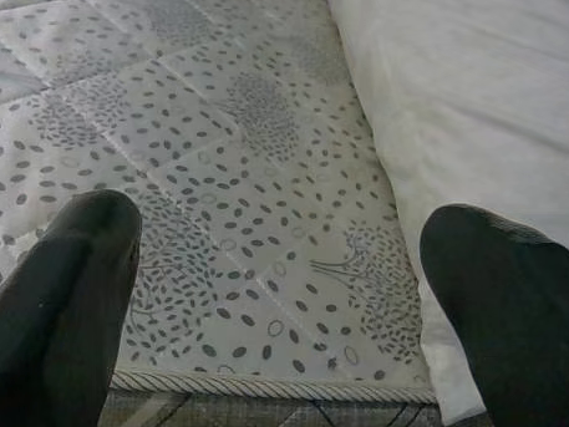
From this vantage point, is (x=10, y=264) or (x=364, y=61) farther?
(x=364, y=61)

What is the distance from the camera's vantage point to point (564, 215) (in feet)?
0.90

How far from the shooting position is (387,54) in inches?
16.92

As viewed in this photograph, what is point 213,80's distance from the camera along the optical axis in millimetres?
436

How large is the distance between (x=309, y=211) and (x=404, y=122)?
100mm

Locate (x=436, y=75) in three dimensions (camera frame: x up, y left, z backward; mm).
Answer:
(102, -112, -378)

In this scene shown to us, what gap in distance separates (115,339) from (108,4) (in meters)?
0.44

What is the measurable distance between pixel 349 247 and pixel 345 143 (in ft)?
0.40

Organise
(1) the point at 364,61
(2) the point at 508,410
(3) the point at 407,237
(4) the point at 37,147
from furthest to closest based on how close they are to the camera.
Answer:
1. (1) the point at 364,61
2. (3) the point at 407,237
3. (4) the point at 37,147
4. (2) the point at 508,410

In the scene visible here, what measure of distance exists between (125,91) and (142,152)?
0.219 ft

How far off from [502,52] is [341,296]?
0.20m

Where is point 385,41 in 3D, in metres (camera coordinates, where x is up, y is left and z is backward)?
(0.149, -0.087, -0.439)

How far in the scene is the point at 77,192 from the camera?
31.1 centimetres

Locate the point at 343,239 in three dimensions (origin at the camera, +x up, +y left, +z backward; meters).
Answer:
(-0.019, -0.043, -0.382)

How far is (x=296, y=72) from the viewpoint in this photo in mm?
505

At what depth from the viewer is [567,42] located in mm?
344

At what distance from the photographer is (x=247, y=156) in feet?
1.29

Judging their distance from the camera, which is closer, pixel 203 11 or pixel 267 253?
pixel 267 253

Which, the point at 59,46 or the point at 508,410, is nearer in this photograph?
the point at 508,410

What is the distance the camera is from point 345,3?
523 millimetres

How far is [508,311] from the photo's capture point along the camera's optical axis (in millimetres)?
78

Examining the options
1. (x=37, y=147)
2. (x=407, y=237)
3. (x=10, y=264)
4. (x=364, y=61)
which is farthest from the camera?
(x=364, y=61)

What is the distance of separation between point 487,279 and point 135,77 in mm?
372
